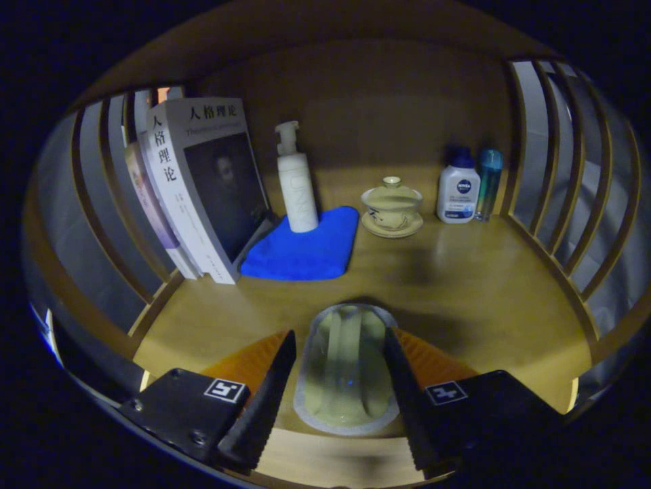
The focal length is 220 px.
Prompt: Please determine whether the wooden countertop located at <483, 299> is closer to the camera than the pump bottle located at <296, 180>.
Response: yes

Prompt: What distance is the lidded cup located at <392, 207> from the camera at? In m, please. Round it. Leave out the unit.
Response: 0.25

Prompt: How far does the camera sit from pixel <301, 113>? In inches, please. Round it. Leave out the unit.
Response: 10

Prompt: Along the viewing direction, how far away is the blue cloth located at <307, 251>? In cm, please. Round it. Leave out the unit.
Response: 26

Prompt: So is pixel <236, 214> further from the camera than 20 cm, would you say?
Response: yes

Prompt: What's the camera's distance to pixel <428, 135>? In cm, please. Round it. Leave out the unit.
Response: 25

